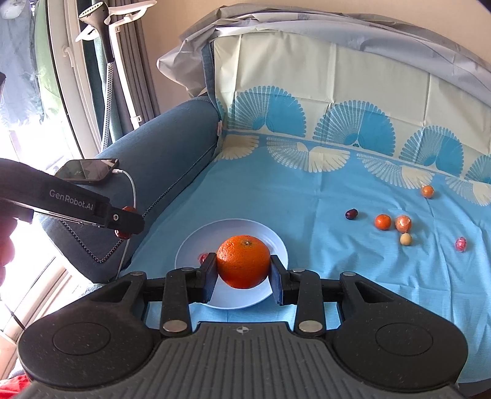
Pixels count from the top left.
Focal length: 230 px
Of the mandarin located at 242,258 and the yellow ball located at 406,238, the one farther from the camera is the yellow ball.
A grasp on the mandarin located at 242,258 requires a jaw opening of about 1.2 in.
The smooth round plate located at 208,237 lies at a distance from the yellow ball located at 406,238 of about 16.2 in.
